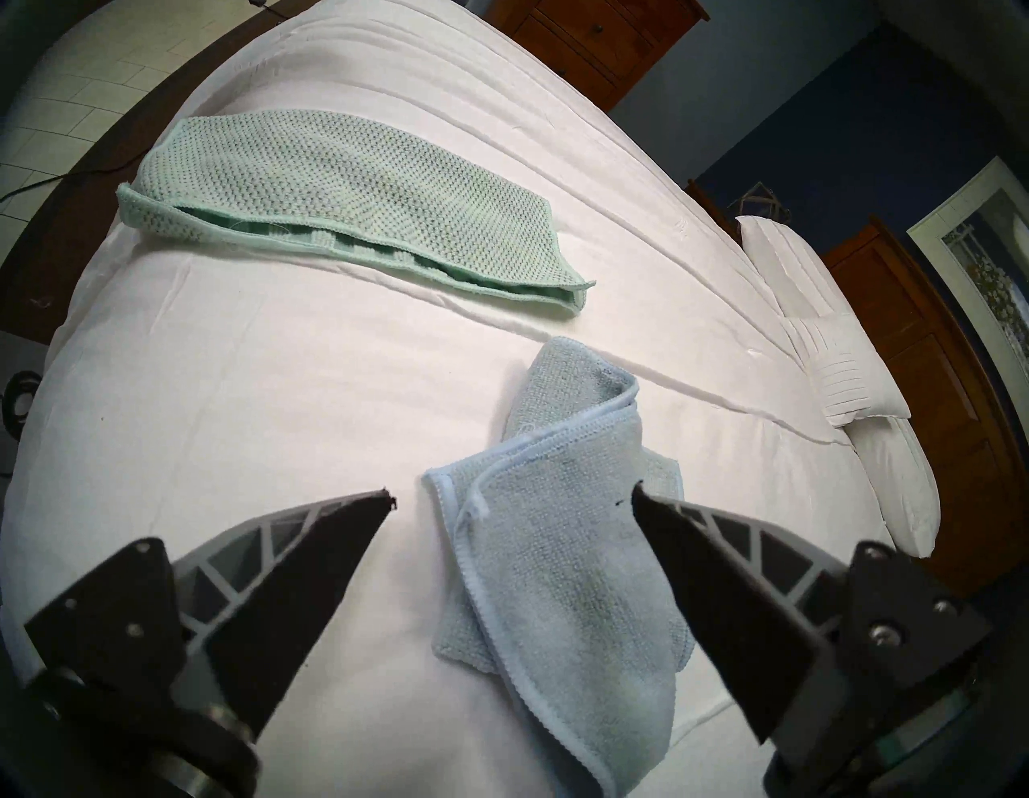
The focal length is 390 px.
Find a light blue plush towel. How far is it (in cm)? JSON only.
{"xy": [557, 557], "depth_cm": 14.1}
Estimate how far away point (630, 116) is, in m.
2.04
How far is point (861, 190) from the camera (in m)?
1.60
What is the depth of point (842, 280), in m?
1.57
